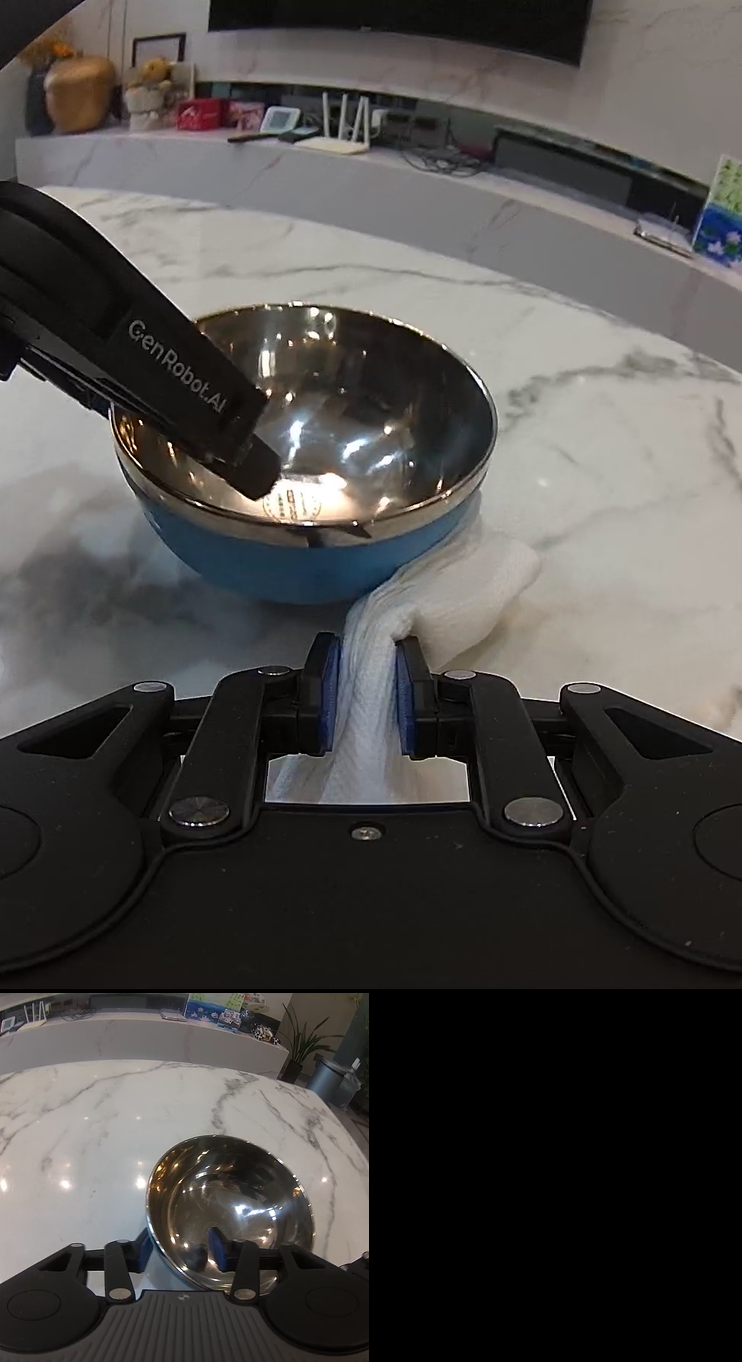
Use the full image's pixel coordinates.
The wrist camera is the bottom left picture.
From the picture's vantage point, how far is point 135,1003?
1.047 metres

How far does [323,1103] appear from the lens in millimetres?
494

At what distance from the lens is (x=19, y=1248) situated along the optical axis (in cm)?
14.5

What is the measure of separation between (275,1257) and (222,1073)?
427 millimetres

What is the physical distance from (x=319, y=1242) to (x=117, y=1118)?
0.308 metres

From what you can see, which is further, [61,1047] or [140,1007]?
[140,1007]

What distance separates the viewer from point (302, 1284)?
0.193ft

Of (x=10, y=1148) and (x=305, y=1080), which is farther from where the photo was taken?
(x=305, y=1080)

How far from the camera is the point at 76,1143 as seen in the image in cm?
23.0

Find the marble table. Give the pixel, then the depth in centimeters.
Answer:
(65,1134), 23.4 centimeters

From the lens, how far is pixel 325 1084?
51.85 inches

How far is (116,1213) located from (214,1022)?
152.1 centimetres

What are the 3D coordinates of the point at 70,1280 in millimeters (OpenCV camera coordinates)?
(-41, 36, 61)

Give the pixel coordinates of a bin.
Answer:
[326,1078]

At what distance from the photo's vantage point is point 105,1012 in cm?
103.5

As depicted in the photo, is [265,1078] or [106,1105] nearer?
[106,1105]

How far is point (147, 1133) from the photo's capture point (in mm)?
260

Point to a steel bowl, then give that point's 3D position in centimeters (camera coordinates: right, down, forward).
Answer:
(231, 1208), at (3.9, 2.6, 17.4)

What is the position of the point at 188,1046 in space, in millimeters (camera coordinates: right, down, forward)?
(28, -837, 1166)

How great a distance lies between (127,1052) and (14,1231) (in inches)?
50.94
